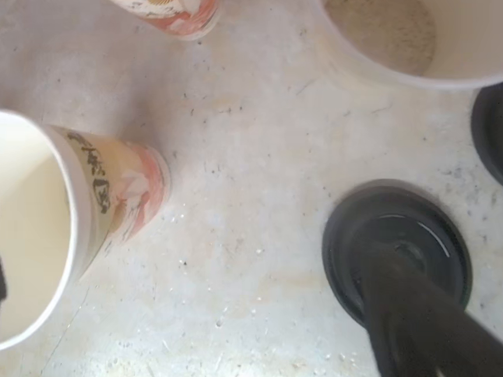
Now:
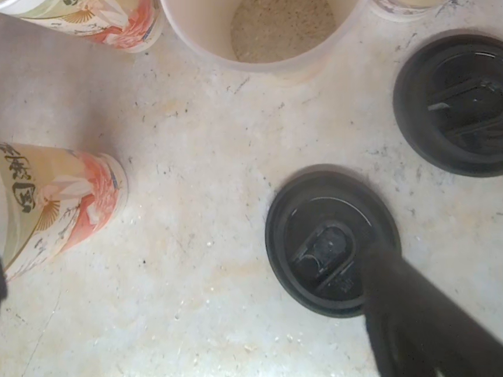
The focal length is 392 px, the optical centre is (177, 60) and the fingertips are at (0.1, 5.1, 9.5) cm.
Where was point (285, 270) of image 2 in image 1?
[347, 286]
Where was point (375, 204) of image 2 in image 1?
[447, 226]
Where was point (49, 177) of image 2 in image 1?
[118, 173]
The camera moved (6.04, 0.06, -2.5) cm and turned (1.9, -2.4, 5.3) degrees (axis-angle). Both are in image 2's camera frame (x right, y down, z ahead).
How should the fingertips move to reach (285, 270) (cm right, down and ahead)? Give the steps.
Match in image 1: (347, 286)
Lens distortion: small
Without the rotation = (347, 286) rotated by (-1.9, 2.4, -5.3) degrees = (392, 290)
Parallax in x = 392 - 285 = 107 px
Pixels from centre = 392 - 177 = 215 px
Depth = (focal length * move right - pixels from centre * move ahead) / parallax = (392 * 6.04 - 215 * (-2.5)) / 107 = (2367.68 - (-537.5)) / 107 = 2905.18 / 107 = 27.2 cm
Right of the camera: about 7.5 cm
Down from the camera: about 13.6 cm
Offset = (right, down, depth) - fingertips = (7.5, 13.6, 27.2) - (0.1, 5.1, 9.5) = (7.4, 8.5, 17.7) cm
Would closing now pinch that exact spot? no
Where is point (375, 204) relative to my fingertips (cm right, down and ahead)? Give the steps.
Match in image 1: (447, 226)
Lens distortion: small
Without the rotation = (447, 226) rotated by (-1.9, 2.4, -5.3) degrees = (492, 219)
Parallax in x = 492 - 375 = 117 px
Pixels from centre = 492 - 177 = 315 px
Depth = (focal length * move right - pixels from centre * move ahead) / parallax = (392 * 6.04 - 315 * (-2.5)) / 117 = (2367.68 - (-787.5)) / 117 = 3155.18 / 117 = 27.0 cm
Right of the camera: about 13.6 cm
Down from the camera: about 9.2 cm
Offset = (right, down, depth) - fingertips = (13.6, 9.2, 27.0) - (0.1, 5.1, 9.5) = (13.5, 4.1, 17.5) cm
Would closing now pinch that exact spot? no
